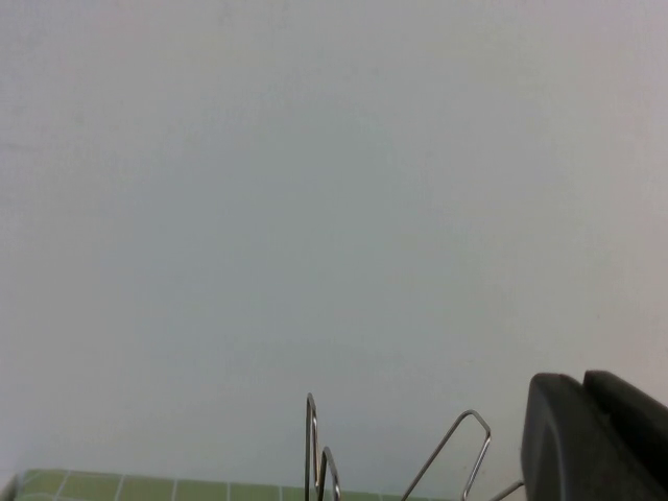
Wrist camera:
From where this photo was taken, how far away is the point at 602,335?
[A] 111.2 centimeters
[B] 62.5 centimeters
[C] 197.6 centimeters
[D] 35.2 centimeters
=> B
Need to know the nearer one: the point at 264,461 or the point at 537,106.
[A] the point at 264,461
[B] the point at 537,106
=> B
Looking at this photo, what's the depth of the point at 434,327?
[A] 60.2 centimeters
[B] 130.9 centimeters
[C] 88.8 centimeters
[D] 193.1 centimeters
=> A
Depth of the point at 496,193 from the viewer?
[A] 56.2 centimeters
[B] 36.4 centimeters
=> A
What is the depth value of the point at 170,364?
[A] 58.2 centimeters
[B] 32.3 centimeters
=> A
